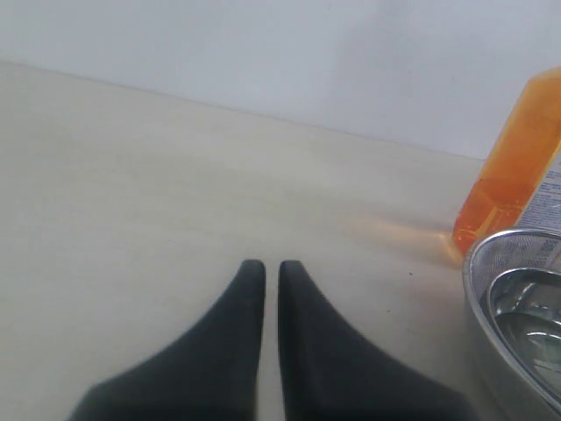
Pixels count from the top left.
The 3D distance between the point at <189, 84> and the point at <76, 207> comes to 31 centimetres.
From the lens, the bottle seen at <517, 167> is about 40 centimetres away.
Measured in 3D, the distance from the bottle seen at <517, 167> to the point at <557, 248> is 8 centimetres.
